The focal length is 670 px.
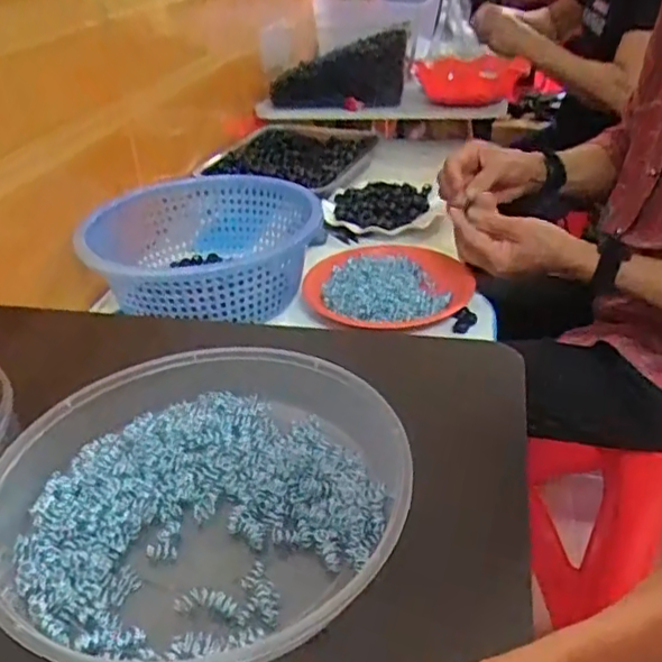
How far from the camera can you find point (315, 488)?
0.389 meters

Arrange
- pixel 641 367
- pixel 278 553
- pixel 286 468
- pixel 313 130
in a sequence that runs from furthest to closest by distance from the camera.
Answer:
pixel 313 130, pixel 641 367, pixel 286 468, pixel 278 553

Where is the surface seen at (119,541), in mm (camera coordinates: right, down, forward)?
(-117, 116, 368)

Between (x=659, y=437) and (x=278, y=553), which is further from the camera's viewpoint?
(x=659, y=437)

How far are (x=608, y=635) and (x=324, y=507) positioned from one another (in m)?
0.160

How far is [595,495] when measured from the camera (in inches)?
54.58

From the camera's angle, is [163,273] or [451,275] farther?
[451,275]

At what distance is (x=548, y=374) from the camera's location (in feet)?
2.724

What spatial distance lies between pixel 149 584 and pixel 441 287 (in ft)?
1.883

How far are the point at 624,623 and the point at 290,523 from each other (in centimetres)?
17.4

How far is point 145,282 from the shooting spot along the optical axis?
0.686 meters

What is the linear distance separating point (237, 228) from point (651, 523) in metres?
0.693

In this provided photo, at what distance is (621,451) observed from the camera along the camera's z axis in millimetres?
852

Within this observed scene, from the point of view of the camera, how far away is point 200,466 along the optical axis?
0.413m

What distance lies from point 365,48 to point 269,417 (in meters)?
1.150

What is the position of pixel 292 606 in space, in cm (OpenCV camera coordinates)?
(-2.0, 14.4, 34.7)

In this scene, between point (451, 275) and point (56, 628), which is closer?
point (56, 628)

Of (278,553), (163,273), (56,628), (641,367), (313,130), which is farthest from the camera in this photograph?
(313,130)

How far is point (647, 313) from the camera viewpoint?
2.532 feet

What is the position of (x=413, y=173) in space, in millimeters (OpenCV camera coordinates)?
(149, -285, 1204)

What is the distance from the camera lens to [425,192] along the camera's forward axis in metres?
1.067

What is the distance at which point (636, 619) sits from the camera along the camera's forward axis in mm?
273

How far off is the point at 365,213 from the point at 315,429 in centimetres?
62.9
